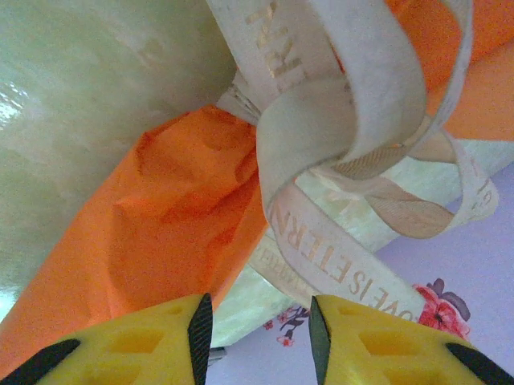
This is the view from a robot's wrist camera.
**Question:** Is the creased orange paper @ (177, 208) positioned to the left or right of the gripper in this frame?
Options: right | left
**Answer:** left

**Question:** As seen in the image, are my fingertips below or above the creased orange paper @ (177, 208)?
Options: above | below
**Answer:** below

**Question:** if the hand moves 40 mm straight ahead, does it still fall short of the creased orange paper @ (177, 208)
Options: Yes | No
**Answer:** No

